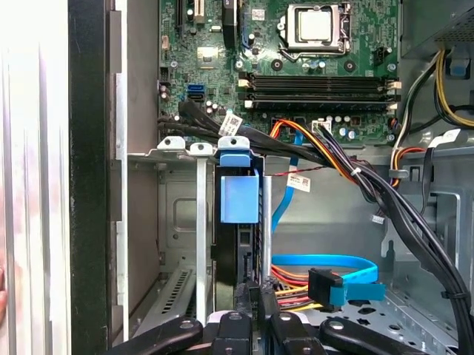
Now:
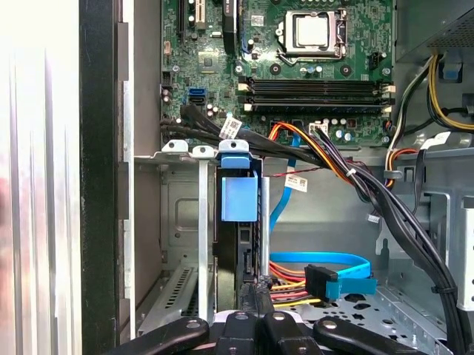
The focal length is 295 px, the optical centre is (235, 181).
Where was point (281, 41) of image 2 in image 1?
[283, 36]
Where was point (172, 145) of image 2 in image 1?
[168, 142]
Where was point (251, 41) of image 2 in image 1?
[252, 36]
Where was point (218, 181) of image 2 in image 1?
[217, 180]
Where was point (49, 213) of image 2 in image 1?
[43, 213]
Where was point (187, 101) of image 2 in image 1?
[186, 98]
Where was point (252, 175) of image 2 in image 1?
[252, 174]
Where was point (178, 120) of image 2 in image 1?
[177, 118]
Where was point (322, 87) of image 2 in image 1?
[325, 83]
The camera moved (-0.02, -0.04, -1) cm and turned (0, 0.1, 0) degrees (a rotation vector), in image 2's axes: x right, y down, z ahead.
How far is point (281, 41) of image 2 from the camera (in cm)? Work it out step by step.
In image 1: (283, 36)
Lens distortion: small
With the camera's turn undone = (283, 36) rotated by (0, -0.1, 0) degrees = (282, 36)
Disparity in y = 36 - 41 = -5 px, too small to triangulate
Depth: about 30.7 cm
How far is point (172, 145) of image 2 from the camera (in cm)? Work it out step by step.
In image 1: (168, 142)
Lens distortion: small
With the camera's turn undone = (168, 142) rotated by (0, -0.1, 0) degrees = (167, 142)
Disparity in x = 167 - 172 = -5 px, too small to triangulate
Depth: about 17.0 cm
